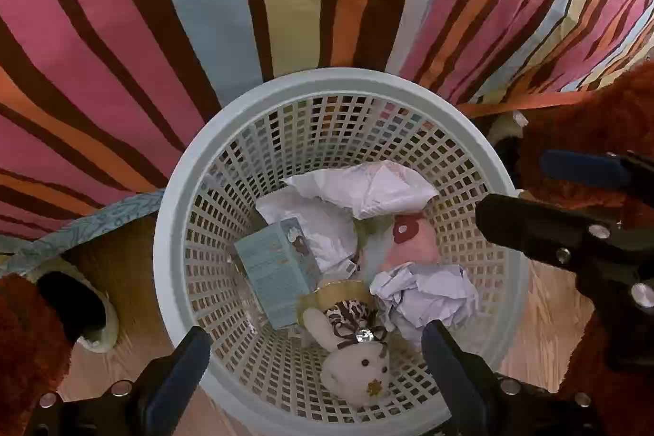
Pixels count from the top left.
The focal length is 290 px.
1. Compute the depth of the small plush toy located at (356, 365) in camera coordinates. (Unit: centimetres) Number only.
18.0
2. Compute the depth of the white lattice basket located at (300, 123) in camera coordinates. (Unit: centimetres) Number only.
19.0
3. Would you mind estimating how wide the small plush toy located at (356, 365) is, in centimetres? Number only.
4.3
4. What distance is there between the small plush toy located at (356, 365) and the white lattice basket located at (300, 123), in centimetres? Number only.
16.8
